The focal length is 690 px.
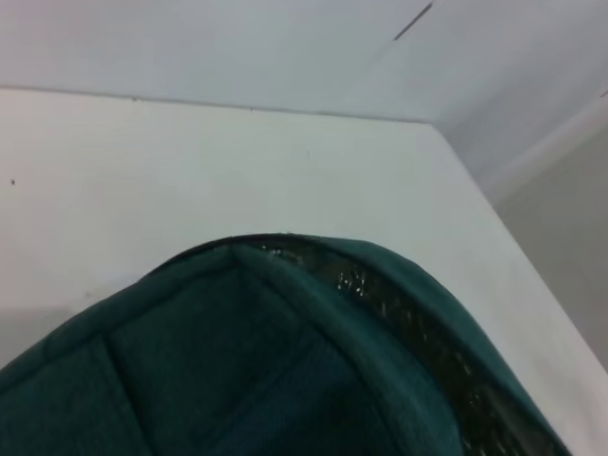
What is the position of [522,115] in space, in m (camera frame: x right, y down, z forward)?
(0.320, -0.165, 1.041)

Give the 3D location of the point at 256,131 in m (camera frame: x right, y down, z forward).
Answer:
(-0.041, -0.084, 0.601)

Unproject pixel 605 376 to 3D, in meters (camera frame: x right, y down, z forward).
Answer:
(0.355, 0.176, 0.834)

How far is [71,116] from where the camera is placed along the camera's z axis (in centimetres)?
45.1

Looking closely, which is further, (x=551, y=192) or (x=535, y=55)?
(x=551, y=192)

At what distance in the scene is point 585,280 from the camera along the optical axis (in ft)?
4.790

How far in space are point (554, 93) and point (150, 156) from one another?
72.4cm

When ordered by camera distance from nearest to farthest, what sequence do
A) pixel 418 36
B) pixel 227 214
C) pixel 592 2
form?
pixel 227 214
pixel 418 36
pixel 592 2

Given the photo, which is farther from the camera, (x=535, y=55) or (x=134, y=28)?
(x=535, y=55)

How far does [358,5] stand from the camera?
1.754 feet

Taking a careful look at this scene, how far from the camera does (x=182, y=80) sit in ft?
1.680

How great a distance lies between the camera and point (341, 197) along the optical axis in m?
0.641

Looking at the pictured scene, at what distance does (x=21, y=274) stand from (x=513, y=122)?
852 mm

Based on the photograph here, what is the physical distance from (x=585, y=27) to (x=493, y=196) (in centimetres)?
66.3

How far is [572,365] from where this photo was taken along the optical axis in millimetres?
784

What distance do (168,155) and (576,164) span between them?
1169 mm

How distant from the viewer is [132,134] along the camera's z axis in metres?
0.483

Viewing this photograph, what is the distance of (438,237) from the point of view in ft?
2.415

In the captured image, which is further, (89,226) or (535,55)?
(535,55)

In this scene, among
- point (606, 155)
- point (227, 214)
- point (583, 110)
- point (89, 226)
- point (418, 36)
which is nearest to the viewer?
point (89, 226)

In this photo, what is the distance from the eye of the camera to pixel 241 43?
505 mm

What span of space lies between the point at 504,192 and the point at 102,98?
3.795ft

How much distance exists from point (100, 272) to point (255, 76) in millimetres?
233
